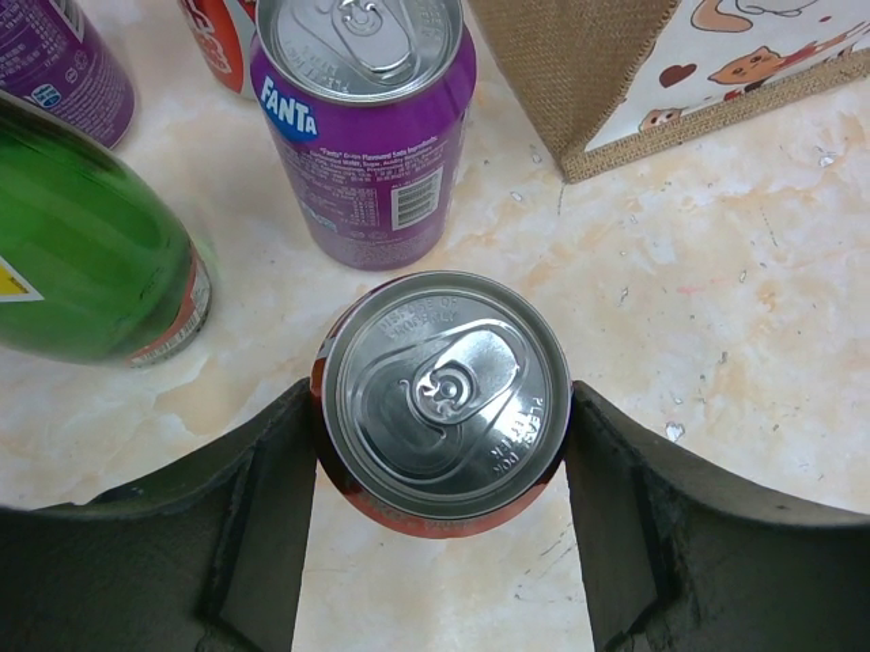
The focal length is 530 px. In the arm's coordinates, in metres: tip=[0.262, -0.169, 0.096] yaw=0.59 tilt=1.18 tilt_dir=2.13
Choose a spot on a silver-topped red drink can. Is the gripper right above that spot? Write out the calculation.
Silver-topped red drink can: at (442, 382)
Going straight down, the gripper lands at: (445, 395)
Error right in the image ≈ -0.003 m
Error up in the image ≈ -0.003 m
Image right, in the arm's axes = (cos(yaw), sin(yaw)) = (cos(0.59), sin(0.59)) = (0.831, 0.556)
Image up, in the arm's axes = (-sin(yaw), cos(yaw)) = (-0.556, 0.831)
Move = error right × image right + error up × image up = -0.003 × (0.831, 0.556) + (-0.003) × (-0.556, 0.831) = (-0.001, -0.004) m
Goal = tip + move = (0.262, -0.169) + (-0.001, -0.004) = (0.261, -0.173) m
Length of the move = √((-0.001)² + (-0.004)²) = 0.004 m
Lined up (within 0.02 m)? 0.004 < 0.02, so yes
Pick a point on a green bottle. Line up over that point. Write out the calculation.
Green bottle: at (82, 231)
Going straight down, the gripper lands at: (445, 395)
Error right in the image ≈ -0.099 m
Error up in the image ≈ 0.040 m
Image right, in the arm's axes = (cos(yaw), sin(yaw)) = (cos(0.59), sin(0.59)) = (0.831, 0.556)
Image up, in the arm's axes = (-sin(yaw), cos(yaw)) = (-0.556, 0.831)
Move = error right × image right + error up × image up = -0.099 × (0.831, 0.556) + 0.040 × (-0.556, 0.831) = (-0.105, -0.022) m
Goal = tip + move = (0.262, -0.169) + (-0.105, -0.022) = (0.157, -0.191) m
Length of the move = √((-0.105)² + (-0.022)²) = 0.107 m
Lined up to begin with (within 0.02 m)? 0.107 ≥ 0.02, so no
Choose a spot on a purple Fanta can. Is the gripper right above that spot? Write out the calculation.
Purple Fanta can: at (369, 122)
Going straight down, the gripper lands at: (445, 395)
Error right in the image ≈ -0.022 m
Error up in the image ≈ 0.066 m
Image right, in the arm's axes = (cos(yaw), sin(yaw)) = (cos(0.59), sin(0.59)) = (0.831, 0.556)
Image up, in the arm's axes = (-sin(yaw), cos(yaw)) = (-0.556, 0.831)
Move = error right × image right + error up × image up = -0.022 × (0.831, 0.556) + 0.066 × (-0.556, 0.831) = (-0.055, 0.043) m
Goal = tip + move = (0.262, -0.169) + (-0.055, 0.043) = (0.207, -0.126) m
Length of the move = √((-0.055)² + 0.043²) = 0.070 m
Lined up (within 0.02 m)? 0.070 ≥ 0.02, so no
